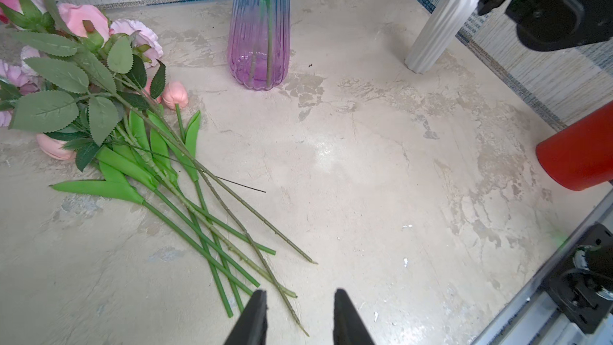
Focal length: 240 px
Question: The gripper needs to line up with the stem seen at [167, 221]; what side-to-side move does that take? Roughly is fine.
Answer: Left: 16 cm

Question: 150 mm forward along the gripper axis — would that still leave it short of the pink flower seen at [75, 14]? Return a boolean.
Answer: True

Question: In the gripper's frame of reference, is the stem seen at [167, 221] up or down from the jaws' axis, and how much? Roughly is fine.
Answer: Down: 10 cm

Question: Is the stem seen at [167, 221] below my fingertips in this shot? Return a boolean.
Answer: False

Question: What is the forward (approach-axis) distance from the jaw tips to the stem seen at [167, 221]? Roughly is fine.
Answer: 17 cm

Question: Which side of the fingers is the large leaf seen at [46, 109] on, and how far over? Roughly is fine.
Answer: Left: 30 cm

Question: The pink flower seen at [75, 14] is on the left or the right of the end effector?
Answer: Left

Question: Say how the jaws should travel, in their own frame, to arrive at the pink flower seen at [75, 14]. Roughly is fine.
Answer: Left: 26 cm, then up: 11 cm, then forward: 26 cm

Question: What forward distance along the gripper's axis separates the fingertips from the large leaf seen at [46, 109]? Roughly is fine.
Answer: 22 cm

